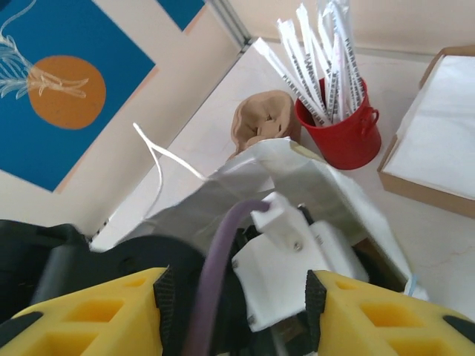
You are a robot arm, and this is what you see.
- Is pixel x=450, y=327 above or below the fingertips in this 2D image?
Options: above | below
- below
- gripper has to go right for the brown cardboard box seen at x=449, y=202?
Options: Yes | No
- Yes
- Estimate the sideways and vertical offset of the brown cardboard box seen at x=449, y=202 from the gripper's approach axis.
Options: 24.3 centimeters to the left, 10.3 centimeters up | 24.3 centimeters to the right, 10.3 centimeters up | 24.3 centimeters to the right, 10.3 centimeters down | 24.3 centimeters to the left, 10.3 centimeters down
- 24.3 centimeters to the right, 10.3 centimeters down
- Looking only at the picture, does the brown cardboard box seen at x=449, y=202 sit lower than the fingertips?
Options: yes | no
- no
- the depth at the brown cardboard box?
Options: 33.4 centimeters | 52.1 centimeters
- 33.4 centimeters
